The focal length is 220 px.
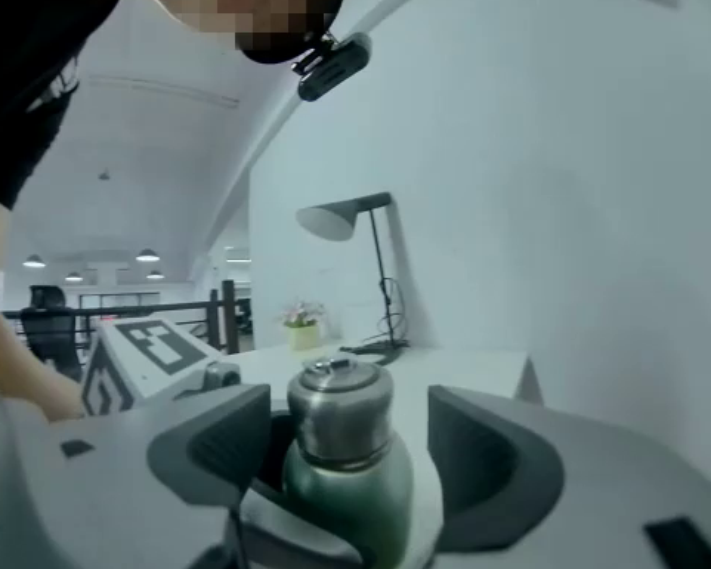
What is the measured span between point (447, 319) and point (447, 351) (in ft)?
0.262

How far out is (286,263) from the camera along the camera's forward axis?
1.215 metres

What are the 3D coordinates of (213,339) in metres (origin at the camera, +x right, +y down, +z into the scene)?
(-2.094, 0.832, 2.884)

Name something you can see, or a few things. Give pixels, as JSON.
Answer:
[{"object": "lid", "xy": [337, 411]}]

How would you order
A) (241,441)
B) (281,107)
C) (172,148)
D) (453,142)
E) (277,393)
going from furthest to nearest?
(172,148) > (281,107) > (453,142) > (277,393) > (241,441)

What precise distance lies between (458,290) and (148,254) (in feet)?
18.745

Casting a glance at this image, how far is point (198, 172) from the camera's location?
3.502 m

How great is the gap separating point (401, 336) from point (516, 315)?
319 millimetres

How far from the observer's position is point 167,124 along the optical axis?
6.984 feet

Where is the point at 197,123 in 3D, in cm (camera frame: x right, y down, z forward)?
(-228.7, -236.3, 233.2)

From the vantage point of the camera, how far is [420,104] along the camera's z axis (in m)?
0.565

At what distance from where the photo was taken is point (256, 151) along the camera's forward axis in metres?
1.546

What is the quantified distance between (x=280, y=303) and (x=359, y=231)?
75.1 cm

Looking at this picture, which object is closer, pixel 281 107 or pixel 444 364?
pixel 444 364

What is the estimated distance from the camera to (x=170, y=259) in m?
4.090

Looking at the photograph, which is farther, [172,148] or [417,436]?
[172,148]

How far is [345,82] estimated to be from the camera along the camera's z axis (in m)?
0.810

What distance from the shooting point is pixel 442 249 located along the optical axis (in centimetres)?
56.6
